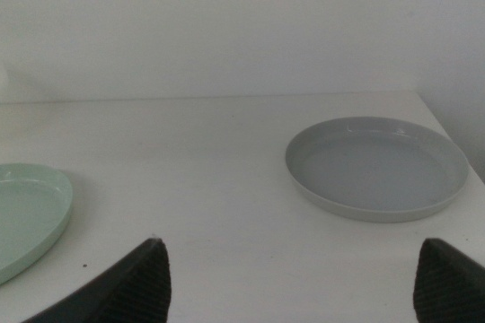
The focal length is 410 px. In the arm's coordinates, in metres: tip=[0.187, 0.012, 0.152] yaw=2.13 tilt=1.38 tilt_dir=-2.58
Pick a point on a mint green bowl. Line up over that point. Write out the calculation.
Mint green bowl: pixel (15, 220)
Going straight down, the gripper lands: below the picture
Gap right in the picture ≈ -0.246 m
Gap up in the picture ≈ 0.207 m
Picture right, in the arm's axes = (cos(yaw), sin(yaw)) = (cos(2.13), sin(2.13)) = (-0.531, 0.848)
Picture up, in the arm's axes = (-sin(yaw), cos(yaw)) = (-0.848, -0.531)
Move = gap right · picture right + gap up · picture up = -0.246 · (-0.531, 0.848) + 0.207 · (-0.848, -0.531) = (-0.045, -0.319) m
Target = tip + move = (0.187, 0.012) + (-0.045, -0.319) = (0.142, -0.307) m
Length of the move = √((-0.045)² + (-0.319)²) = 0.322 m
Lined up before the move (within 0.02 m)? 0.322 ≥ 0.02, so no
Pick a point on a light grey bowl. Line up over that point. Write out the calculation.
Light grey bowl: pixel (376, 166)
Going straight down, the gripper lands: below the picture
Gap right in the picture ≈ 0.104 m
Gap up in the picture ≈ 0.287 m
Picture right, in the arm's axes = (cos(yaw), sin(yaw)) = (cos(2.13), sin(2.13)) = (-0.531, 0.848)
Picture up, in the arm's axes = (-sin(yaw), cos(yaw)) = (-0.848, -0.531)
Move = gap right · picture right + gap up · picture up = 0.104 · (-0.531, 0.848) + 0.287 · (-0.848, -0.531) = (-0.299, -0.064) m
Target = tip + move = (0.187, 0.012) + (-0.299, -0.064) = (-0.112, -0.052) m
Length of the move = √((-0.299)² + (-0.064)²) = 0.306 m
Lined up before the move (within 0.02 m)? 0.306 ≥ 0.02, so no
